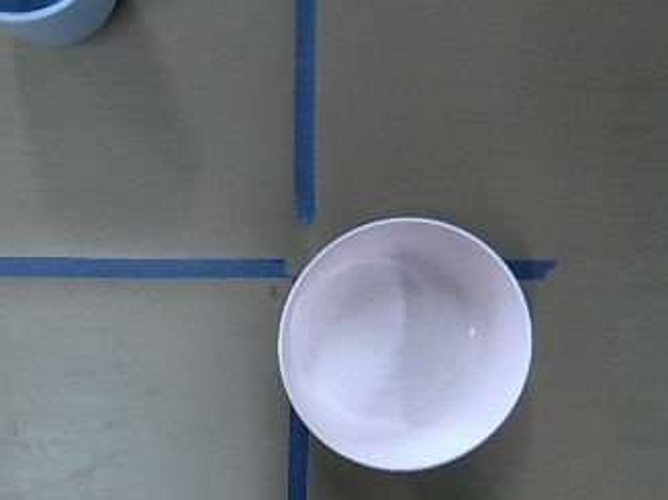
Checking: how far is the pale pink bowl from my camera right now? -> 48.7 cm, roughly.
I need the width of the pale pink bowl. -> Roughly 12.0 cm.
